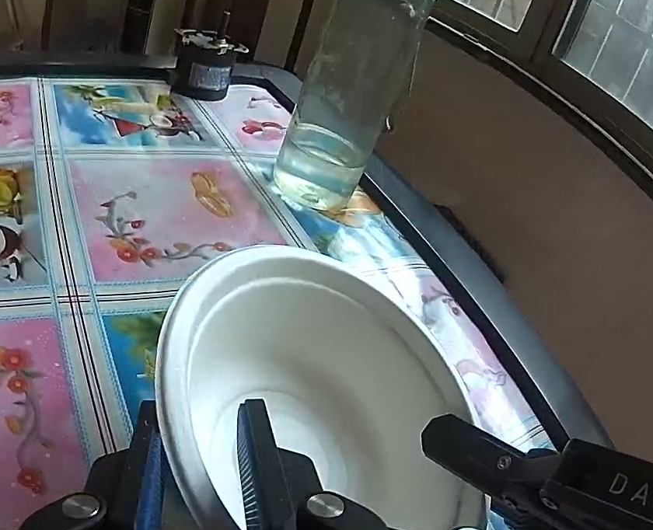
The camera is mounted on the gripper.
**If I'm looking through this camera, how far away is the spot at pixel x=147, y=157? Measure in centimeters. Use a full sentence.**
In this image, the depth of the spot at pixel x=147, y=157 is roughly 33.1 centimeters.

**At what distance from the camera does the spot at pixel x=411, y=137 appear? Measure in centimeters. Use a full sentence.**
Measured from the camera, the spot at pixel x=411, y=137 is 131.3 centimeters away.

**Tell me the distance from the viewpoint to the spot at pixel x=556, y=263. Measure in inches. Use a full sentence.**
From the viewpoint of this photo, the spot at pixel x=556, y=263 is 40.2 inches away.

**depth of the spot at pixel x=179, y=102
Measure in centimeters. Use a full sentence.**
From the viewpoint of this photo, the spot at pixel x=179, y=102 is 42.6 centimeters away.

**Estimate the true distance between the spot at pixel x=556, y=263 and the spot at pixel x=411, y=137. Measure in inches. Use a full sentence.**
A string stretched from the spot at pixel x=556, y=263 to the spot at pixel x=411, y=137 would measure 21.1 inches.

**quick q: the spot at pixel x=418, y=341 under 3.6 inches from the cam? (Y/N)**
N

